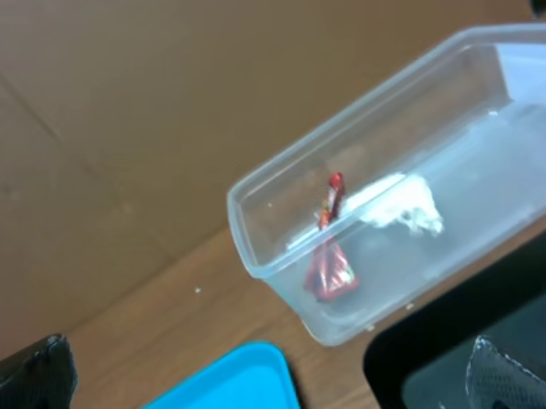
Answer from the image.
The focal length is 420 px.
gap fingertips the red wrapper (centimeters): 23
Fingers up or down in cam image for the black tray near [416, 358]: down
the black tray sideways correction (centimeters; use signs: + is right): 10
